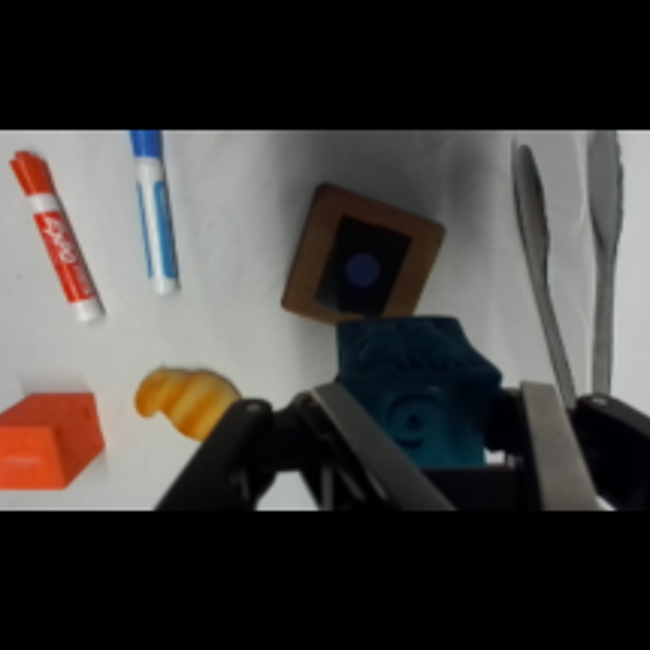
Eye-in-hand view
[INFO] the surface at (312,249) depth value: 23.9 cm
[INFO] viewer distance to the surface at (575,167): 25.6 cm
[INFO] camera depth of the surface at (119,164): 26.3 cm
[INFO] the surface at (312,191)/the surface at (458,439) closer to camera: the surface at (458,439)
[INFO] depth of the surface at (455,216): 26.8 cm
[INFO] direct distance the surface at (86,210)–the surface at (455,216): 27.2 cm
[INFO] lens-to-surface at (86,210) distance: 27.3 cm
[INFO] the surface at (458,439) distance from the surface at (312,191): 20.5 cm
